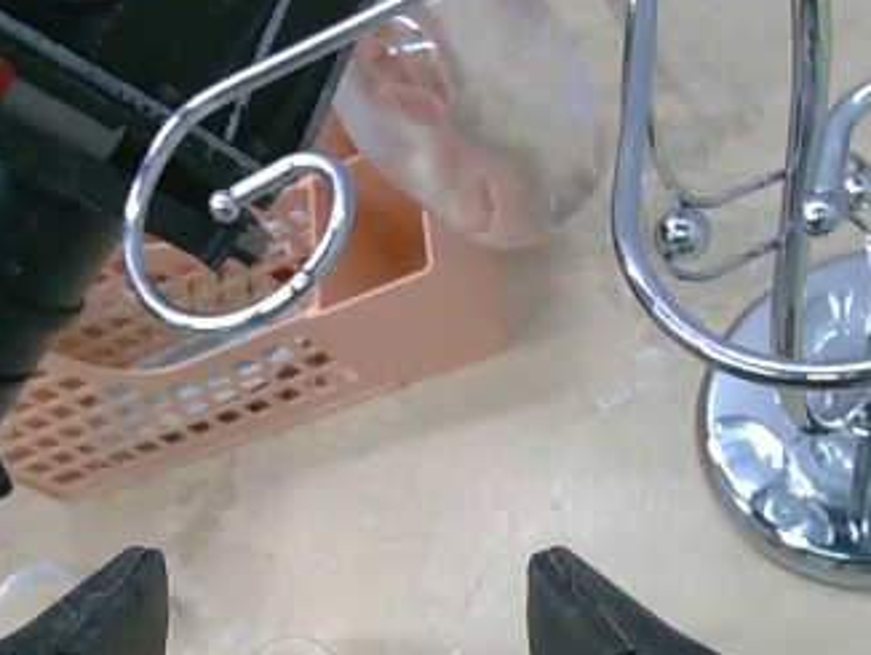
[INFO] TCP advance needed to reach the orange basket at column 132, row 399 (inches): 12.1
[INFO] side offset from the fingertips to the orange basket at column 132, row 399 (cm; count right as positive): -12.1
